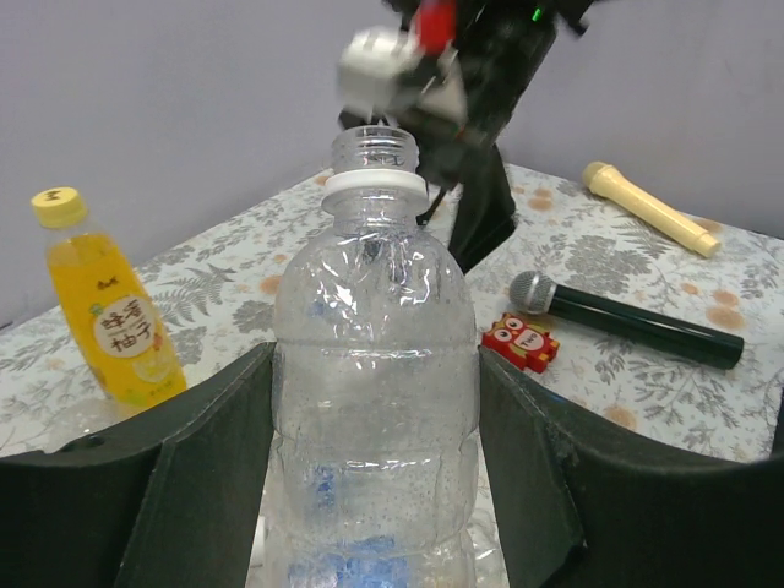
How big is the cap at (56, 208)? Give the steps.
Real size ~ 3.1 cm
Edges: (37, 217), (81, 198)
Size in pixels = sqrt((81 - 37)**2 + (217 - 198)**2) = 48 px
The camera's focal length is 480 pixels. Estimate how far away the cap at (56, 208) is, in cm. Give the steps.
Distance from the camera = focal length * real size / size in pixels = 480 * 3.1 / 48 = 31.0 cm
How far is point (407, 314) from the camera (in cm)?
12.3
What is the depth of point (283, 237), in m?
0.69
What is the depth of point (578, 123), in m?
0.81
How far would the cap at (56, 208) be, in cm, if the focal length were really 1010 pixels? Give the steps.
Distance from the camera = focal length * real size / size in pixels = 1010 * 3.1 / 48 = 65.2 cm
